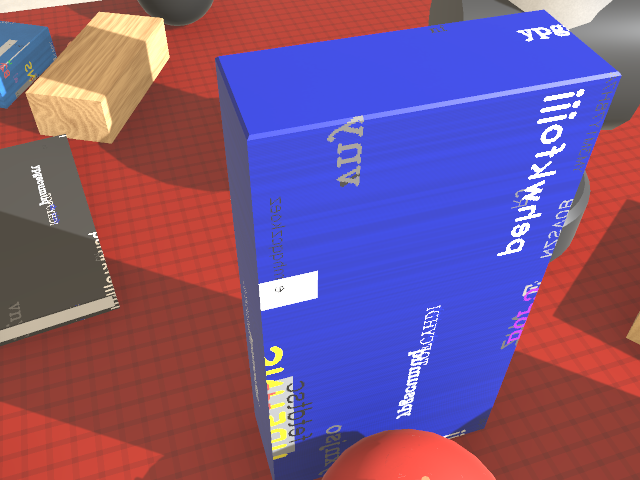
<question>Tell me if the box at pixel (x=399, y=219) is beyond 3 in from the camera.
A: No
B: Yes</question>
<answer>B: Yes</answer>
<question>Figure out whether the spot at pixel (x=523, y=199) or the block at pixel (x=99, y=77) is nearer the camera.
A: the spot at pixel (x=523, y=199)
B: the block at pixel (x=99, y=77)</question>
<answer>A: the spot at pixel (x=523, y=199)</answer>
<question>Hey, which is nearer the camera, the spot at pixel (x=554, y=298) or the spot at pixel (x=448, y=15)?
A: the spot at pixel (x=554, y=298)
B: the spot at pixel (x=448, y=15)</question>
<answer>B: the spot at pixel (x=448, y=15)</answer>
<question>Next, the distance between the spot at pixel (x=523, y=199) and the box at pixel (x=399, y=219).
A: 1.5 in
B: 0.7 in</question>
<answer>A: 1.5 in</answer>
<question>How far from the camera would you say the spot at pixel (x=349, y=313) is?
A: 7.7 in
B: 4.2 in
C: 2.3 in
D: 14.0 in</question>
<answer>A: 7.7 in</answer>
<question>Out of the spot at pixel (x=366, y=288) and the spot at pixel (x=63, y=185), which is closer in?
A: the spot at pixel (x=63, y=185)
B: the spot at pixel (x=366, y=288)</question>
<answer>B: the spot at pixel (x=366, y=288)</answer>
